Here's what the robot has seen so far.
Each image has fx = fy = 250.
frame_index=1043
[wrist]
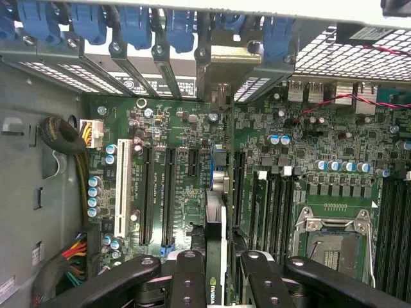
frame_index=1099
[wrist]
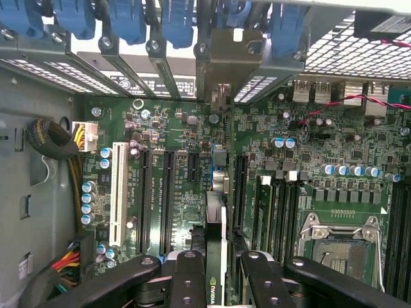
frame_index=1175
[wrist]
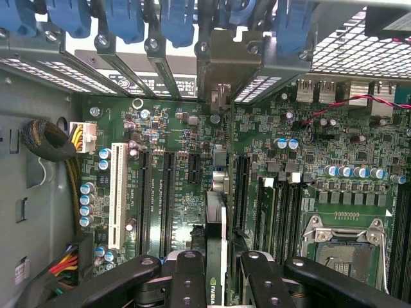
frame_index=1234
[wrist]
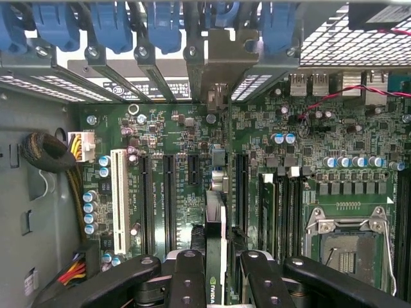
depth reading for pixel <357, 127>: 21.1 cm
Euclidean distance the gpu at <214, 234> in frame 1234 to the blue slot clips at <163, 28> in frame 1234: 9.3 cm
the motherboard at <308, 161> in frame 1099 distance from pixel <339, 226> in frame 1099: 6.5 cm
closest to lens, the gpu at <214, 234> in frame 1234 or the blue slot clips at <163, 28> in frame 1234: the blue slot clips
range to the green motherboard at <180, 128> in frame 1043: 23.0 cm
